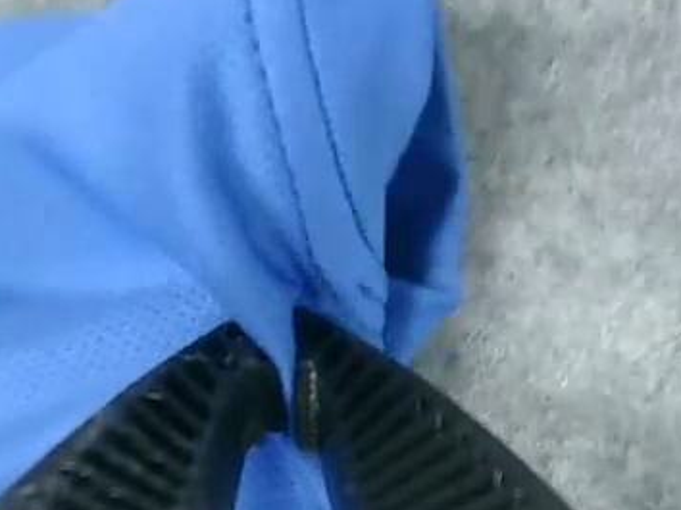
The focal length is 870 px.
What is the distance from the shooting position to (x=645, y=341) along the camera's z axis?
156 millimetres

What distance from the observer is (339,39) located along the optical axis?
12.0 centimetres

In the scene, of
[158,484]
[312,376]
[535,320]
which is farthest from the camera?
[535,320]

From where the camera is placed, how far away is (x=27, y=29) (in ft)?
0.449

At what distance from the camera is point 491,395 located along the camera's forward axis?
6.24 inches

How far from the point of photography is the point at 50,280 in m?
0.141

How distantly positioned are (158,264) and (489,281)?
57 mm

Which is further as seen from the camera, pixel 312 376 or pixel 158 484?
pixel 312 376

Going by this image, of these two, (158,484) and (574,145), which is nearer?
(158,484)

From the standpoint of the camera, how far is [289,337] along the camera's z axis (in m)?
0.131

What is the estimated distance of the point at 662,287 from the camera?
0.153 metres

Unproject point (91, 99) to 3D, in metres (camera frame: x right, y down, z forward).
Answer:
(-0.036, -0.022, 0.125)

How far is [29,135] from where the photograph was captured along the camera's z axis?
0.423ft

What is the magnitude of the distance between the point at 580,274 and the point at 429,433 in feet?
0.195

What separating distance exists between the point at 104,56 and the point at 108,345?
46mm

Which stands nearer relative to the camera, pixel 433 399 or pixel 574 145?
pixel 433 399

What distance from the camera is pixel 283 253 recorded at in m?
0.131

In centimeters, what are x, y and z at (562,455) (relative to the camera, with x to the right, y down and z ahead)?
(4.0, 3.6, 16.1)

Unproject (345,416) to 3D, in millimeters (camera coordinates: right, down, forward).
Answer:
(1, 20, 111)

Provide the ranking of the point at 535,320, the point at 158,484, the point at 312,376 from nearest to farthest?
the point at 158,484
the point at 312,376
the point at 535,320

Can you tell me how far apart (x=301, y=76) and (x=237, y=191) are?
20mm

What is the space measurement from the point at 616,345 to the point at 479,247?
0.030 m
